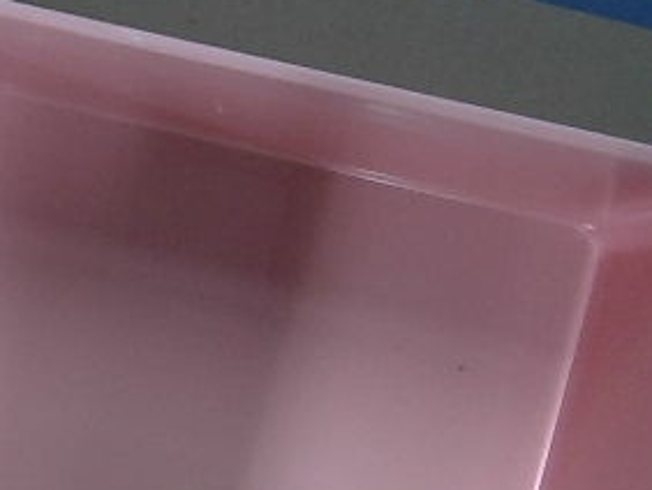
<question>Need depth of point x=236, y=123 from the camera. Reply in plain English.</question>
<answer>That's 31.8 centimetres.</answer>
<question>Tell me how far it is between point x=475, y=153 and point x=130, y=299. Reply in plain English.</question>
<answer>That's roughly 12.6 centimetres.</answer>
<question>Could you estimate how far point x=35, y=174 is from the camera? Reply in plain English.</question>
<answer>Approximately 34.6 centimetres.</answer>
<question>Need the closer of point x=112, y=465 and point x=475, y=153 to the camera. Reply in plain English.</question>
<answer>That's point x=475, y=153.</answer>
